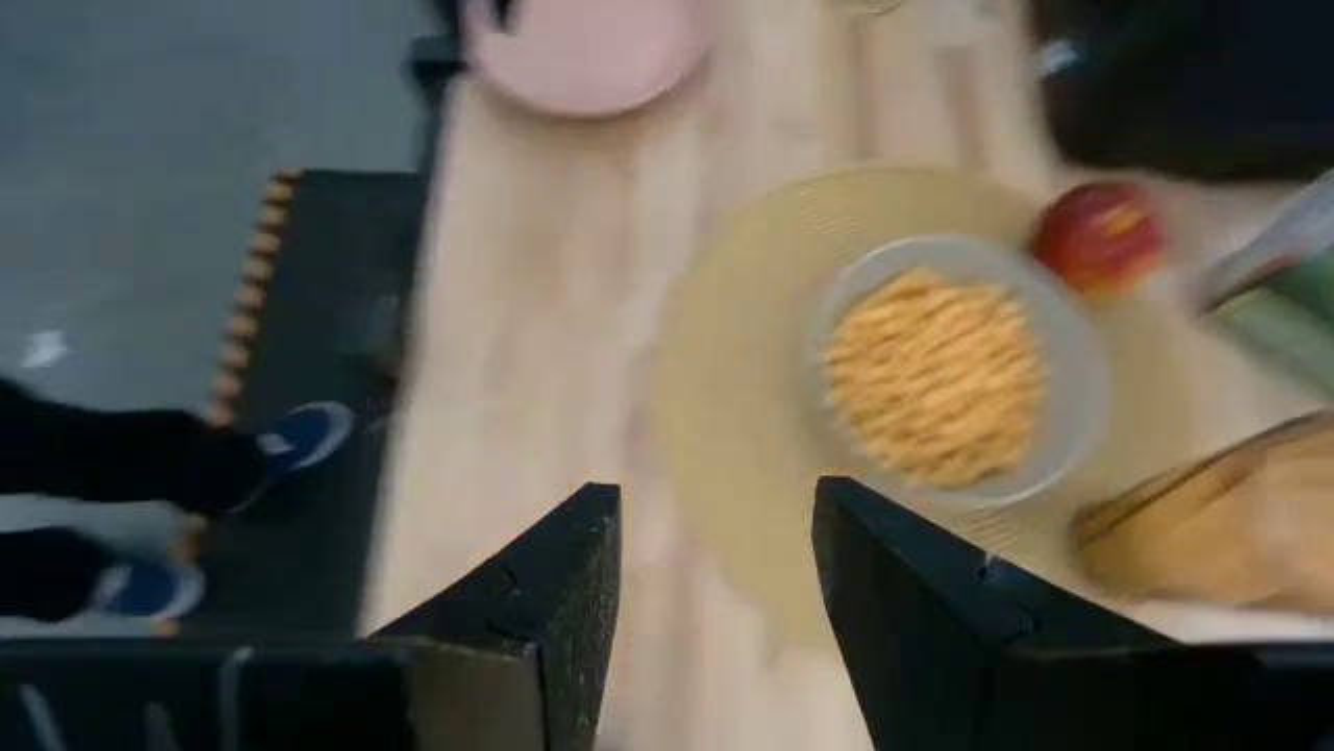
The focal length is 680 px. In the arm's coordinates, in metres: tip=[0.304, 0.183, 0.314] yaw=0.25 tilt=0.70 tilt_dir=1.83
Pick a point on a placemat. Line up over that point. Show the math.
Placemat: pixel (730, 397)
Going straight down, the gripper lands at: (683, 589)
Error right in the image ≈ 0.032 m
Error up in the image ≈ 0.124 m
Image right, in the arm's axes = (cos(yaw), sin(yaw)) = (cos(0.25), sin(0.25)) = (0.969, 0.247)
Image up, in the arm's axes = (-sin(yaw), cos(yaw)) = (-0.247, 0.969)
Move = error right × image right + error up × image up = 0.032 × (0.969, 0.247) + 0.124 × (-0.247, 0.969) = (0.000, 0.128) m
Target = tip + move = (0.304, 0.183) + (0.000, 0.128) = (0.304, 0.311) m
Length of the move = √(0.000² + 0.128²) = 0.128 m
Already lined up (within 0.02 m)? 0.128 ≥ 0.02, so no
